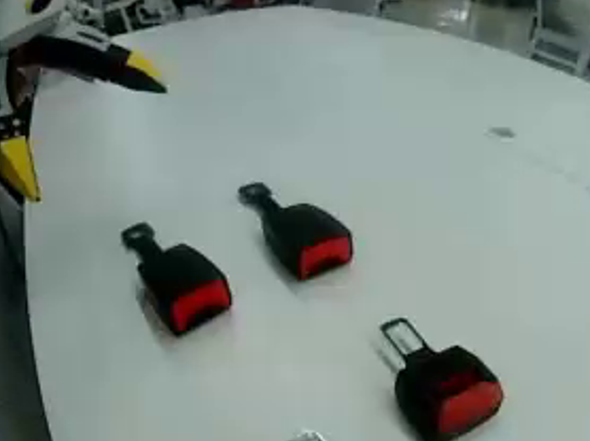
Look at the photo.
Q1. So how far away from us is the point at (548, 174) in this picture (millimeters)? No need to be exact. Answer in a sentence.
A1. The distance from the camera to the point at (548, 174) is 504 mm.

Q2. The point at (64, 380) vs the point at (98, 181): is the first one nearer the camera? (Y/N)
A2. Y

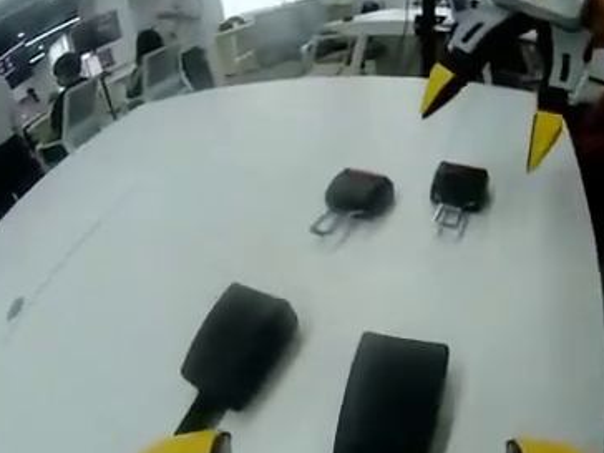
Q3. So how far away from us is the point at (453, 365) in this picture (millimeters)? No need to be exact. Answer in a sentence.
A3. The distance from the camera to the point at (453, 365) is 182 mm.

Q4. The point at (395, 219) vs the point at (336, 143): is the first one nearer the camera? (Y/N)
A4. Y

